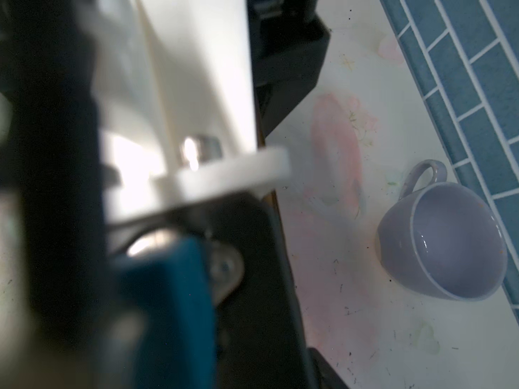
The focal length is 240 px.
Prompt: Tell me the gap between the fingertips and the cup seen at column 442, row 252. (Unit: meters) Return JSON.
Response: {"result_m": 0.345}

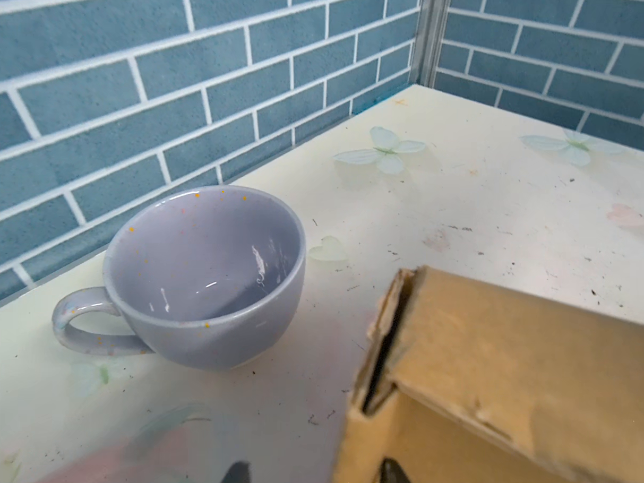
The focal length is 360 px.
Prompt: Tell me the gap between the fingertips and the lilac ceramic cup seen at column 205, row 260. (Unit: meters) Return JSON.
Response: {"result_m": 0.208}

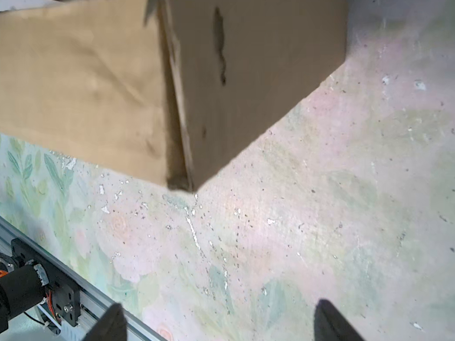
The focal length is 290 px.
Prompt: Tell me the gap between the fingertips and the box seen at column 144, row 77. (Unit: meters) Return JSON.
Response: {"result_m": 0.074}

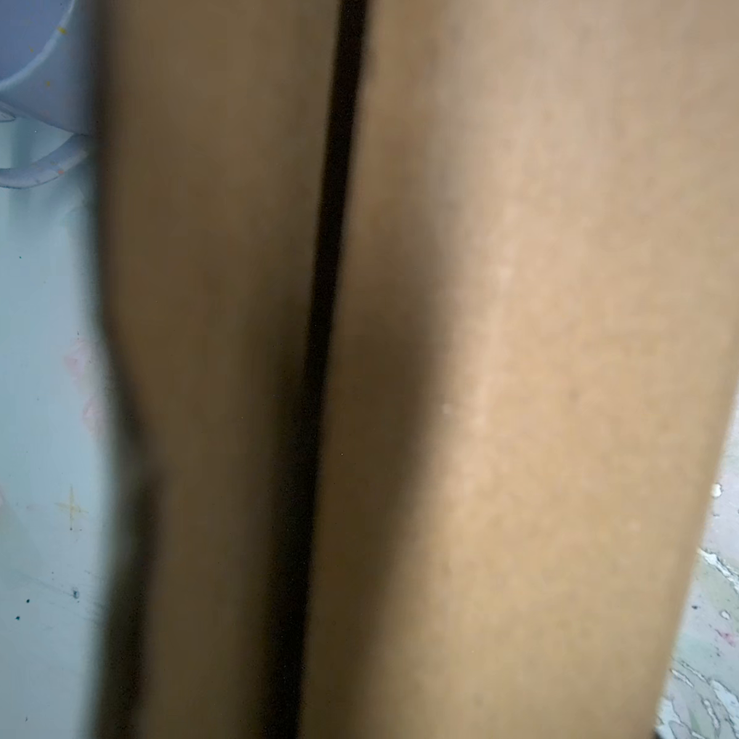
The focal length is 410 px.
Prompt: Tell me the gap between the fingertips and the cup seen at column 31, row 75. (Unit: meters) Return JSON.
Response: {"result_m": 0.265}

